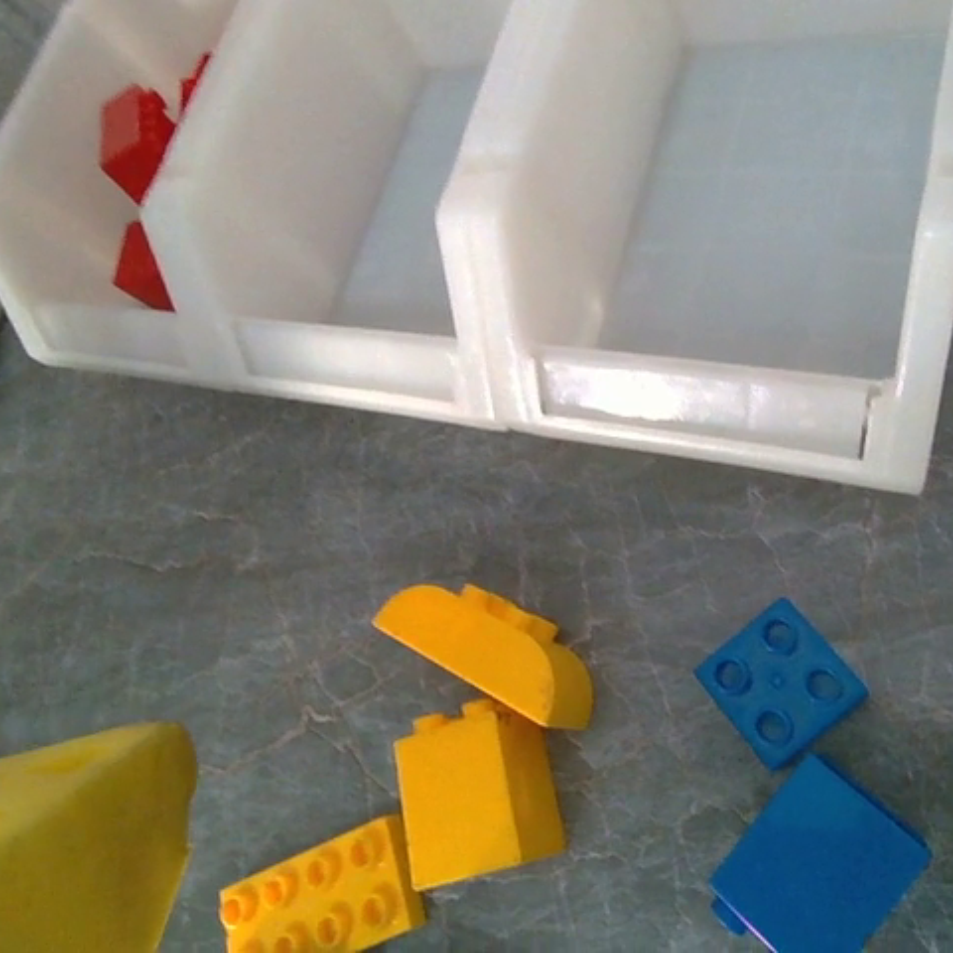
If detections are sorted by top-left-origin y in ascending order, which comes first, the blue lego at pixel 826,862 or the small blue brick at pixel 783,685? the small blue brick
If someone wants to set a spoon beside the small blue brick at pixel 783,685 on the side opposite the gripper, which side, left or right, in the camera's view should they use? right
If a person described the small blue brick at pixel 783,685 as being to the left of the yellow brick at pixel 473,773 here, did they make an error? yes
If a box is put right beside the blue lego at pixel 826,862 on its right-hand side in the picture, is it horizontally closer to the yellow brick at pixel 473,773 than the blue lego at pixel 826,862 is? no
